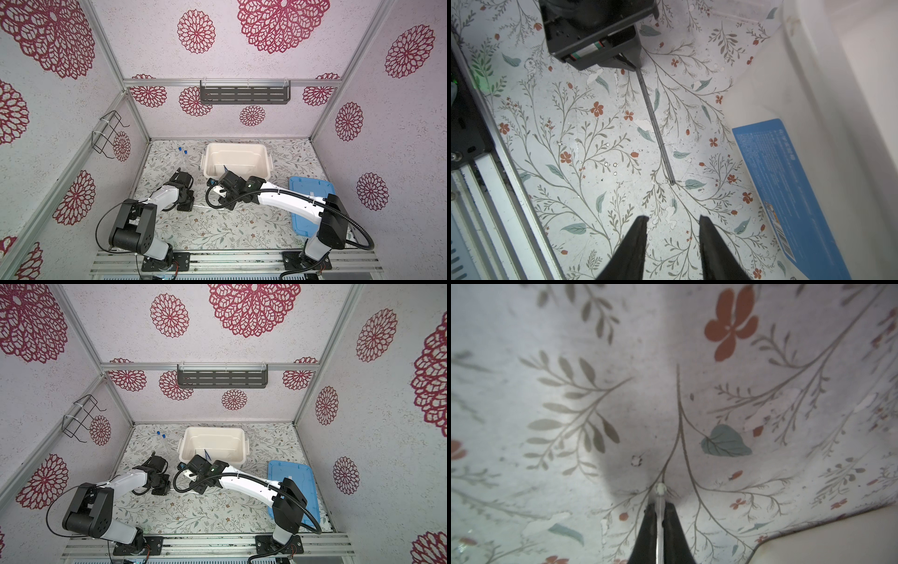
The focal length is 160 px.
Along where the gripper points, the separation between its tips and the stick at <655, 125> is 15.4 cm.
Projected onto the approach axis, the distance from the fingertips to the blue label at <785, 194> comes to 5.5 cm.
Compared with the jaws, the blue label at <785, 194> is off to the right.
